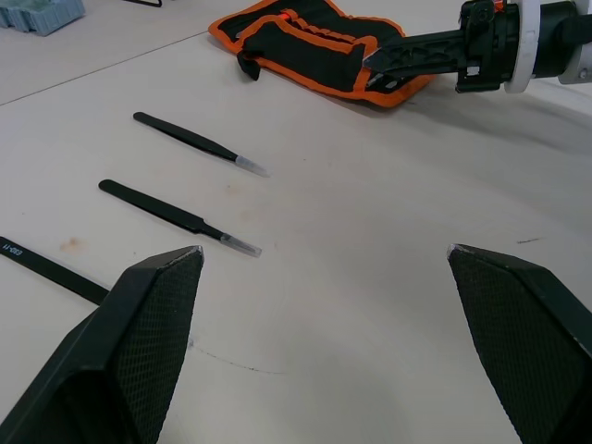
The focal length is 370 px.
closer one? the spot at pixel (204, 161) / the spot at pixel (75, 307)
spot at pixel (75, 307)
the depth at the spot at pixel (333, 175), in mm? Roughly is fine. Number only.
243
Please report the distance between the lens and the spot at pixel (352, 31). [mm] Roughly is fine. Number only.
360
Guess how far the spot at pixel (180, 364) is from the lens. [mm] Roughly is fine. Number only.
87
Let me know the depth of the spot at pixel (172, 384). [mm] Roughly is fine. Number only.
80
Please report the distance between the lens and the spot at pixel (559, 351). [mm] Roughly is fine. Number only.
61
